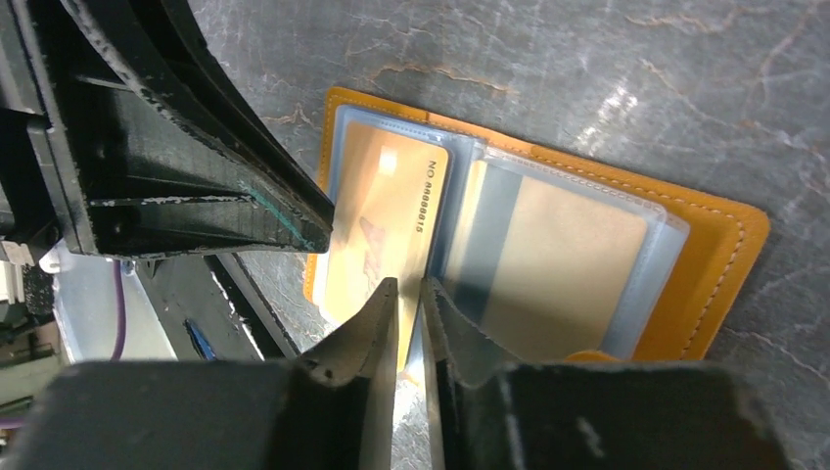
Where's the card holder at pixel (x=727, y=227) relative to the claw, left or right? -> Right
